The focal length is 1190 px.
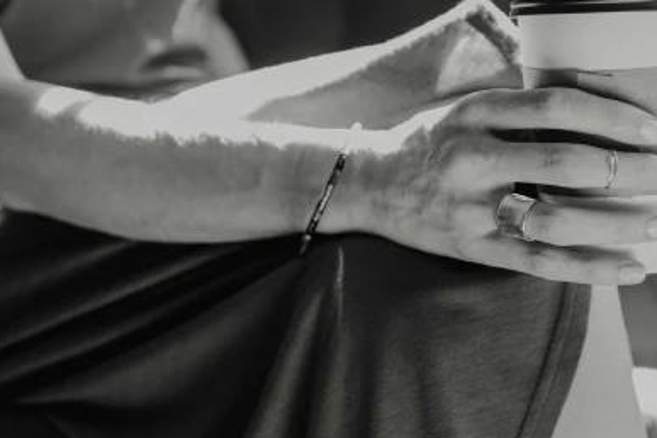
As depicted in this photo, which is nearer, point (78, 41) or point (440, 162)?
point (440, 162)

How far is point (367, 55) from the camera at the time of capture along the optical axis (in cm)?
82

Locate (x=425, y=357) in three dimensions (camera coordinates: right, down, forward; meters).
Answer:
(0.05, 0.08, 0.65)

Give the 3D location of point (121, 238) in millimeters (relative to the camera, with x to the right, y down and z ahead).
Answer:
(-139, 13, 804)

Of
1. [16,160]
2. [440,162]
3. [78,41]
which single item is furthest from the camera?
[78,41]

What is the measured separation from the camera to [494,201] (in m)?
0.64

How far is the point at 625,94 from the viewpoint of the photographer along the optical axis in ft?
1.94

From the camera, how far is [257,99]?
33.1 inches

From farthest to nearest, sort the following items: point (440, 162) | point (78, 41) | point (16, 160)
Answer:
point (78, 41)
point (16, 160)
point (440, 162)

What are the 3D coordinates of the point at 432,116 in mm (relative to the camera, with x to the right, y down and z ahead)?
(59, -59, 682)

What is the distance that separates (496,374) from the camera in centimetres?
66

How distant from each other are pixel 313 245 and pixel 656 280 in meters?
0.67

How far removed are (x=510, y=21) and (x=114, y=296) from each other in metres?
0.31

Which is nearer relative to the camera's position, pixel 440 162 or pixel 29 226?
pixel 440 162

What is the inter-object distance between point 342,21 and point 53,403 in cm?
87

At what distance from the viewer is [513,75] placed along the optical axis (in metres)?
0.74

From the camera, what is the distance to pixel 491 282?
0.67 m

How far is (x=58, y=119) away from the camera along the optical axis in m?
0.79

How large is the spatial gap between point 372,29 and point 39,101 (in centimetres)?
81

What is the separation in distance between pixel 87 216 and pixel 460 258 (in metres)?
0.26

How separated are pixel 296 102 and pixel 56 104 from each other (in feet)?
0.53

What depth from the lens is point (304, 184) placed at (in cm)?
71

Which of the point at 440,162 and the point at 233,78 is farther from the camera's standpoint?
the point at 233,78
